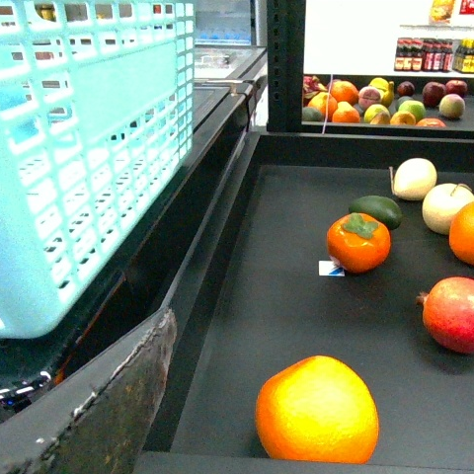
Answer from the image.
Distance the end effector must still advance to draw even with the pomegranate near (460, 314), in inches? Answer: Approx. 9.4 inches.
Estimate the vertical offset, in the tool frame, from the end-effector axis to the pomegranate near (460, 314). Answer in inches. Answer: Shift 7.9 inches down.
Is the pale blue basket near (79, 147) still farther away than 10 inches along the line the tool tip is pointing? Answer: No.
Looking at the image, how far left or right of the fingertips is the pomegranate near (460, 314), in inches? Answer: I'd say 6.4 inches right.
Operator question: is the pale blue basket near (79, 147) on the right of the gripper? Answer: No.
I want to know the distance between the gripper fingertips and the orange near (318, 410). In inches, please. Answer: The gap is 8.5 inches.
